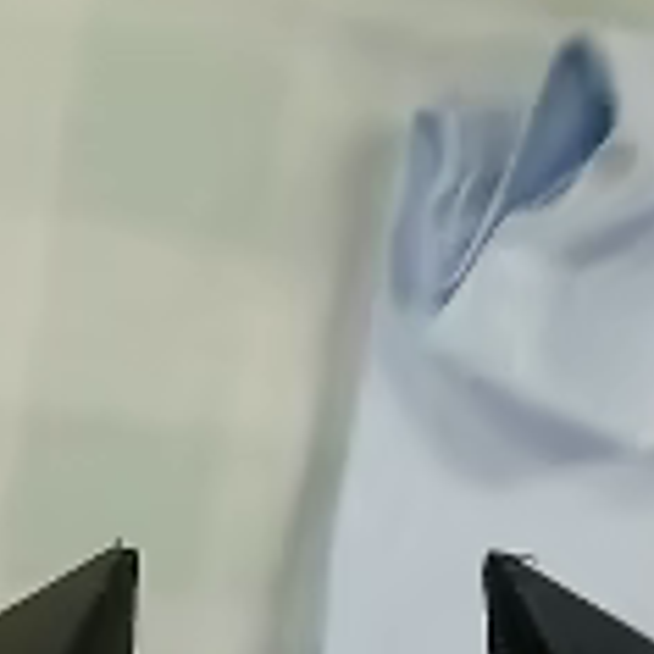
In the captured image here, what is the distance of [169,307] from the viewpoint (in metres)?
0.262

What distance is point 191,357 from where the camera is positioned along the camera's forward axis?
10.41 inches

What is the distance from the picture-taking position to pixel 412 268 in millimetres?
273

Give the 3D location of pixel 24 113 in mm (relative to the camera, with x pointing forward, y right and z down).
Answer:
(249, -56, -40)

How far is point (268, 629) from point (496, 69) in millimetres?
125

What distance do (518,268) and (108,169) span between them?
0.086 metres

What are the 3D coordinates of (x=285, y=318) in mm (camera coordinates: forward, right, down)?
(268, -8, -2)

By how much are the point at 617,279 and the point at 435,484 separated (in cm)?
5.8

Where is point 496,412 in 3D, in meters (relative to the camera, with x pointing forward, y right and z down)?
(0.282, 0.036, 0.018)

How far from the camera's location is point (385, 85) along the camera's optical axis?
0.870 feet

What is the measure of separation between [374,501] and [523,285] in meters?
0.055

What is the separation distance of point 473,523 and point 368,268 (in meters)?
0.061

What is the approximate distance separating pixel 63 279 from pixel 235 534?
63mm

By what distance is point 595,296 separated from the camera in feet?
0.928

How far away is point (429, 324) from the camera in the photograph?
0.275 metres

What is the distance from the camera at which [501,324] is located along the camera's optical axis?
27.9cm

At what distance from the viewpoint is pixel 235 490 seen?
0.272 m

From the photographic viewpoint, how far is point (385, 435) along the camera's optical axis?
0.277 metres
